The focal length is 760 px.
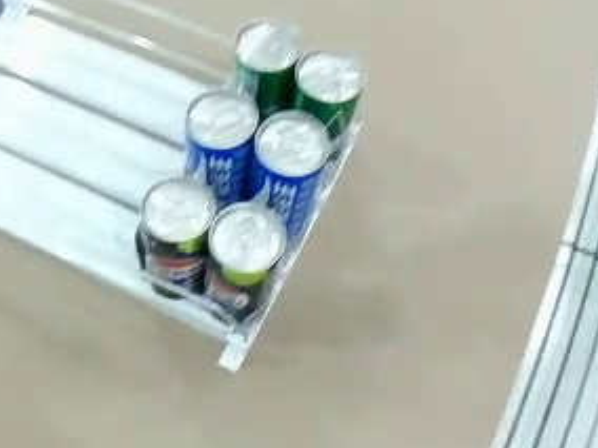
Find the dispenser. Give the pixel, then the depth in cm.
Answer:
(43, 110), 67.9 cm

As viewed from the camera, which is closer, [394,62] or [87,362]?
[87,362]

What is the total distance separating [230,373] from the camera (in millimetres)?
597

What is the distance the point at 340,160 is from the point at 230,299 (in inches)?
7.13

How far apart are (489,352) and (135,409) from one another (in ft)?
0.999

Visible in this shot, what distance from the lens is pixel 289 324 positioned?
62.4cm

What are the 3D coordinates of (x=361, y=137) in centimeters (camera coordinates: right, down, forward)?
(6.0, -8.2, 71.5)

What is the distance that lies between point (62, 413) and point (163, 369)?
3.50 inches

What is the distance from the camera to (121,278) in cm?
61.0

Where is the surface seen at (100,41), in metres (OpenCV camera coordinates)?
(-0.192, -0.186, 0.725)

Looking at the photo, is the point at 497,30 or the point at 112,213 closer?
the point at 112,213

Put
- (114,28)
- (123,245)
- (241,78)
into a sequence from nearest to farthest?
1. (241,78)
2. (123,245)
3. (114,28)

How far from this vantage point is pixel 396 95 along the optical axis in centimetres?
74.3

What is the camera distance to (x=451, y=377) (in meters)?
0.624

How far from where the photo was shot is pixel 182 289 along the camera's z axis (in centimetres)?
58.1

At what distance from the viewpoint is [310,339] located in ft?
2.036

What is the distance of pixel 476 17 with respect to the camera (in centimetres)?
81.0

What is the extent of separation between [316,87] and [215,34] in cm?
22.0
